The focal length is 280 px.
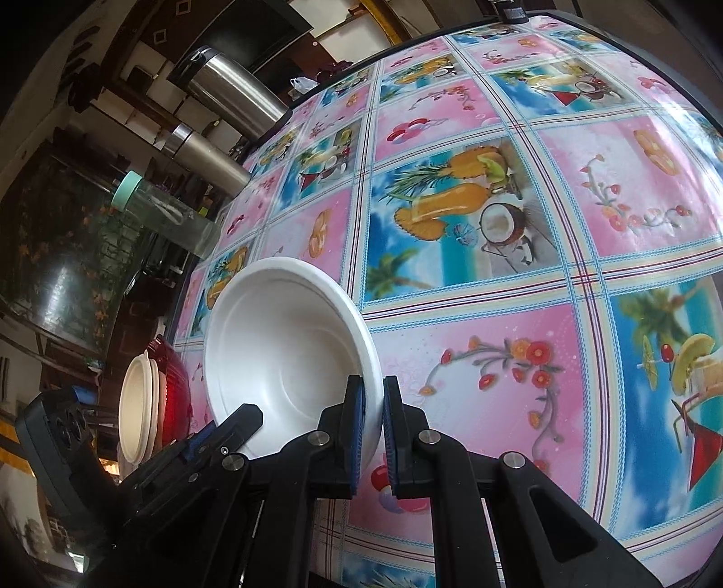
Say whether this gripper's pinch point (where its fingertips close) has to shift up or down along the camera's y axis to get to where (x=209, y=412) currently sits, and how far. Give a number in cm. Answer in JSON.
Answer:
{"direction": "down", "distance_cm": 6.9}

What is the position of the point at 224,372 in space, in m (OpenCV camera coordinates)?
(-0.092, 0.039, 0.156)

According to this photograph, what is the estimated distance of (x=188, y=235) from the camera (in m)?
0.37

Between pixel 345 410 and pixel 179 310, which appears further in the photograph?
pixel 179 310

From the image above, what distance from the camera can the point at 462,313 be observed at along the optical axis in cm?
14.5

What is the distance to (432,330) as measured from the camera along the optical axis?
15.1cm

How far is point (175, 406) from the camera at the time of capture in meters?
0.24

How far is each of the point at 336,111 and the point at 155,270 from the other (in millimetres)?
1555

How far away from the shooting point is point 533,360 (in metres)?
0.12

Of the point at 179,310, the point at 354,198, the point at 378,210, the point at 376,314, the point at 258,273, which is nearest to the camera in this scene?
the point at 258,273

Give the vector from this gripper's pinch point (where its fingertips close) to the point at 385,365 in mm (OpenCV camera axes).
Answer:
(8, -6, 30)

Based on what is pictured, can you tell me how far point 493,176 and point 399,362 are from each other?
14.1 cm

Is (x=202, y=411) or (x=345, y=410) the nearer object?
(x=345, y=410)

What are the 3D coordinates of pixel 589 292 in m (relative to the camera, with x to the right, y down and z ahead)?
(0.111, -0.010, 0.108)

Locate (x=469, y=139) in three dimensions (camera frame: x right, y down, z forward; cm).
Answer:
(8.2, -14.0, 18.6)

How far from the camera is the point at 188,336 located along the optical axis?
34.1 cm

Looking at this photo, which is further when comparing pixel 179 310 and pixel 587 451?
pixel 179 310

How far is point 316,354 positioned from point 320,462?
0.09 meters

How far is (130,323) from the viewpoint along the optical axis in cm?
205.4

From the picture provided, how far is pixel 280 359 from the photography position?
16.2 centimetres

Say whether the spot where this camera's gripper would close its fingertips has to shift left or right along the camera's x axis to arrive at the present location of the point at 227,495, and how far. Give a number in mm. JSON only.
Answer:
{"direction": "left", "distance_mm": 36}

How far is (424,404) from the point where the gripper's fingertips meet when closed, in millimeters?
32

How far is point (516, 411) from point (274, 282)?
5.44 inches

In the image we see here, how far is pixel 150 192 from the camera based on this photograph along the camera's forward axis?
29.5 centimetres

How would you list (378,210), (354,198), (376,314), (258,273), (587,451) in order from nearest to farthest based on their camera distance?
1. (587,451)
2. (258,273)
3. (376,314)
4. (378,210)
5. (354,198)

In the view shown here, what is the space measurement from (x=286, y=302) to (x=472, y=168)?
15.9 cm

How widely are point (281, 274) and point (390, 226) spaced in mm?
96
